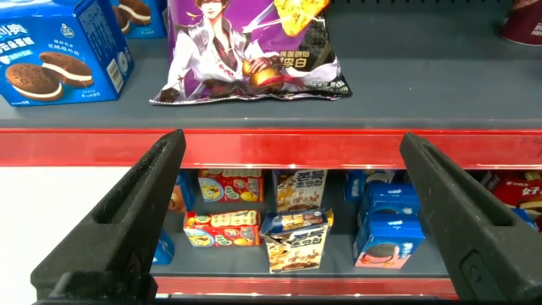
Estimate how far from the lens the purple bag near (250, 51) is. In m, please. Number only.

0.24

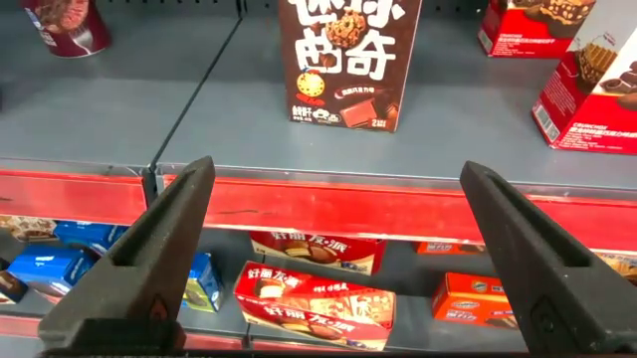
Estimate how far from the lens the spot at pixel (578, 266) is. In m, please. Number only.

0.08

